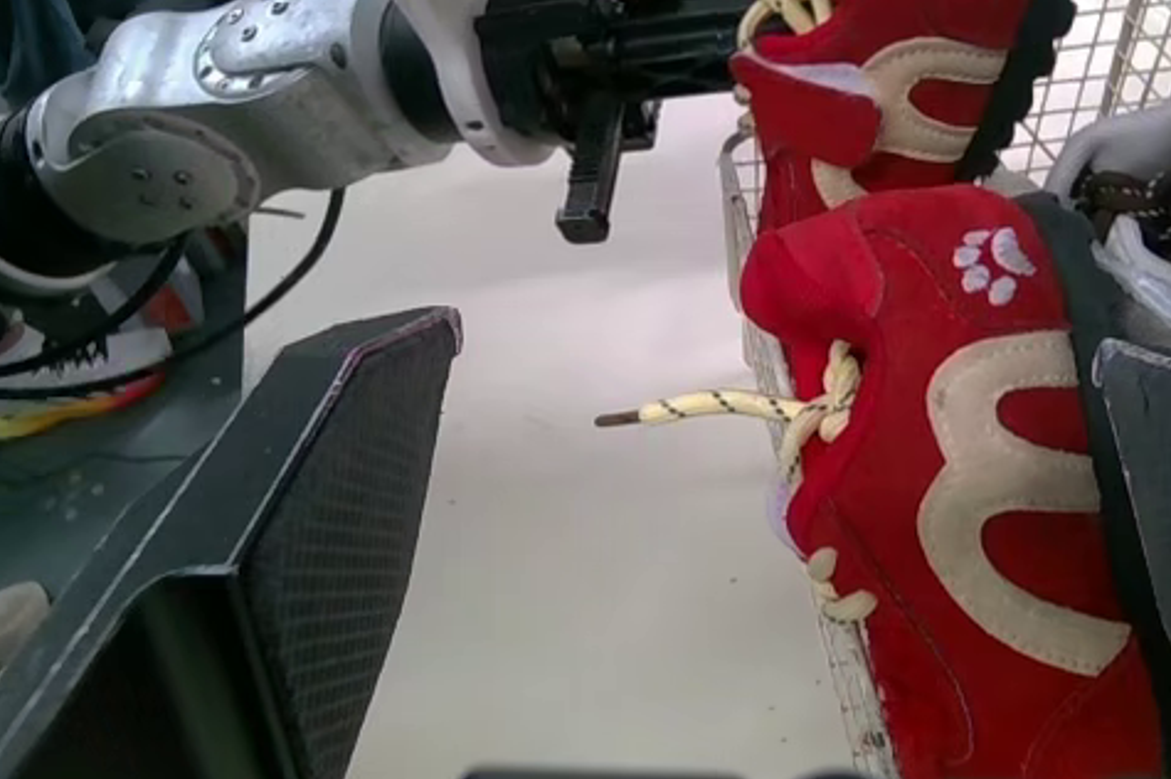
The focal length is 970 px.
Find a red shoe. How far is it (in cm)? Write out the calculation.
Position in the image: (950, 504)
Endpoints: (792, 537), (1090, 469)
Span in pixels = sqrt((1090 - 792)^2 + (537 - 469)^2) = 306 px
True span: about 5.9 cm
Depth = focal length * true span / span in pixels = 970 * 5.9 / 306 = 18.7 cm
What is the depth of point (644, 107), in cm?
28.4
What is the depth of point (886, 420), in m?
0.18
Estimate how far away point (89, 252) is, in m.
0.32
